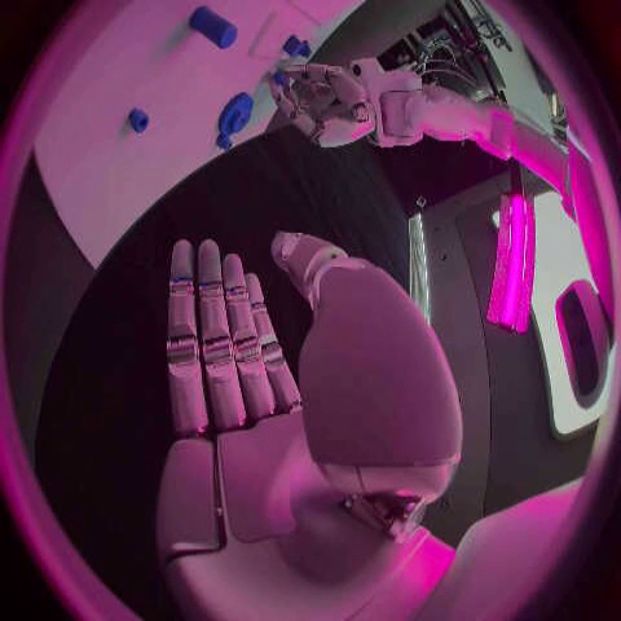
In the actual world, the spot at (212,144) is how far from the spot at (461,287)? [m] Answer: 2.286m
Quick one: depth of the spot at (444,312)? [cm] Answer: 158.5cm
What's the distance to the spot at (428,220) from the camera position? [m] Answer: 2.061m
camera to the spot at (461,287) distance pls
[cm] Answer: 148.4cm
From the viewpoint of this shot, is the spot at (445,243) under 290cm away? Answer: yes
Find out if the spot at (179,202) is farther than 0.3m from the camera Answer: no
